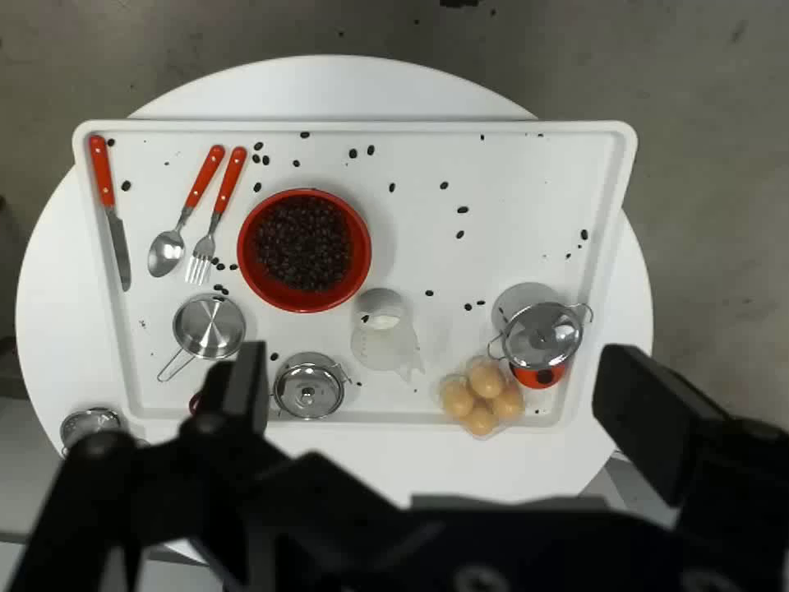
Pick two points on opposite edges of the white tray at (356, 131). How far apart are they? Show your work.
Physical size ≈ 66.4 cm
Opposite edges: (99, 275), (608, 277)
Size in pixels = √((608 - 99)² + (277 - 275)²) = 509 px
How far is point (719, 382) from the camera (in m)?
1.898
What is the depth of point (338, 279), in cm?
77.8
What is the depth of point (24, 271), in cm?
84.3
